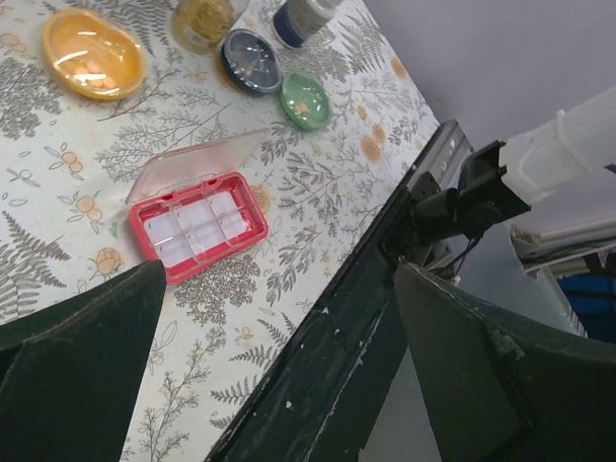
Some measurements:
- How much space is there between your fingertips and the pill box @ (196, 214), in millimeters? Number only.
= 198
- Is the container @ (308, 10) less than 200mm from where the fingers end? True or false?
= False.
